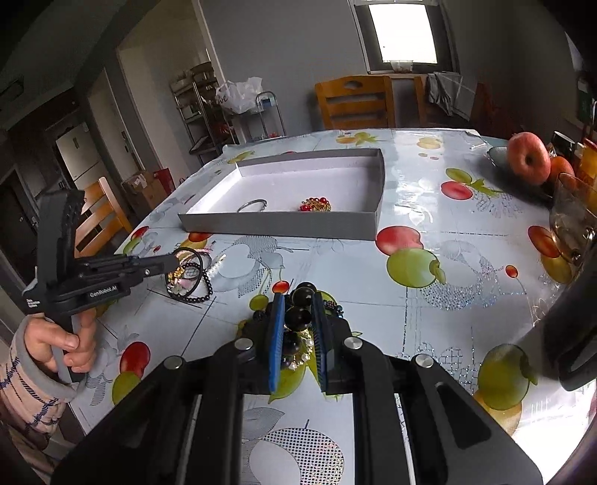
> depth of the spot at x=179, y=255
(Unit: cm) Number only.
30.6
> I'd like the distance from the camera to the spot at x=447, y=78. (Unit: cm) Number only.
67.8
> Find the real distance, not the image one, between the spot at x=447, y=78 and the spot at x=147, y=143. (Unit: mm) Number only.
2522
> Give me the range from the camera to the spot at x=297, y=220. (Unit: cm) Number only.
25.2
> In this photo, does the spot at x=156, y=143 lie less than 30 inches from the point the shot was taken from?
no
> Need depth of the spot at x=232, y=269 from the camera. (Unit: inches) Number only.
10.1
